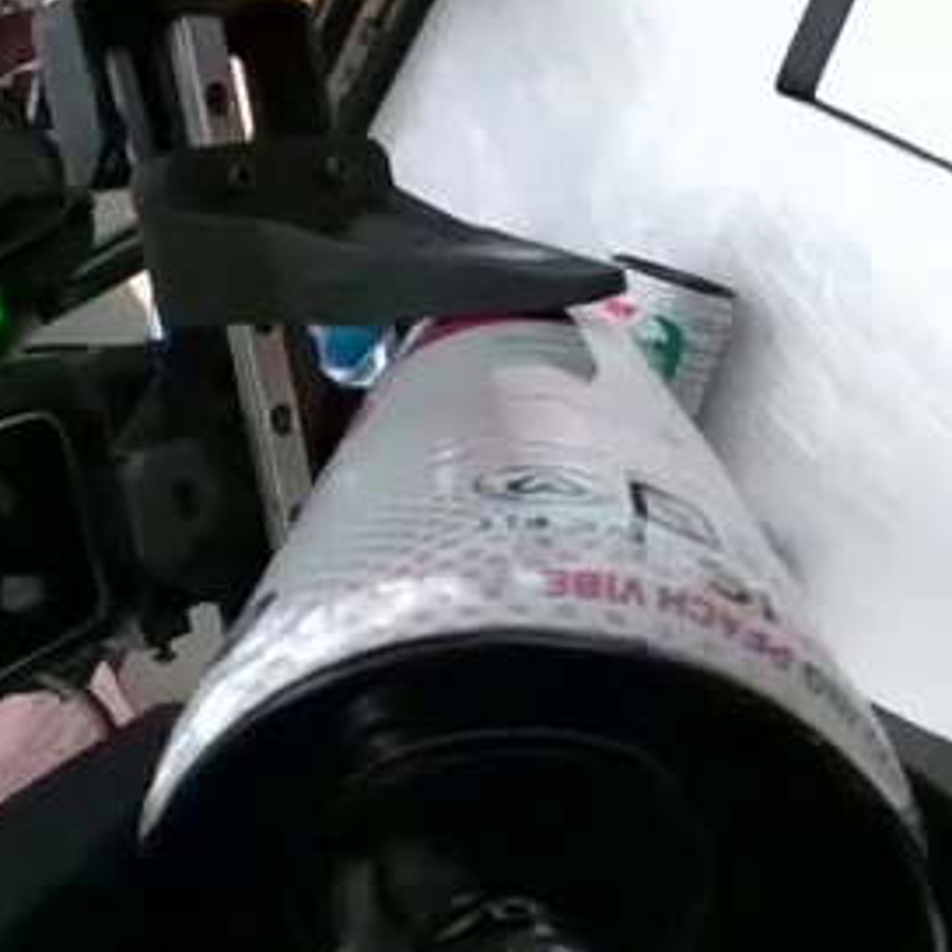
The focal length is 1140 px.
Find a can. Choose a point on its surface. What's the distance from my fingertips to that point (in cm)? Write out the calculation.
Where the fingertips would meet: at (526, 758), depth ≈ 10.9 cm
Can: at (530, 785), depth ≈ 6.7 cm
Forward = object depth − fingertip depth = 6.7 − 10.9 = -4.2 cm
Right of the fingertips ≈ -0.4 cm
Down from the fingertips ≈ -0.5 cm
Distance = √(forward² + right² + down²) = √((-4.2)² + (-0.4)² + (-0.5)²) = 4.2 cm
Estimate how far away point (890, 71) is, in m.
0.428
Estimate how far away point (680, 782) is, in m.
0.067
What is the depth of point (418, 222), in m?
0.189
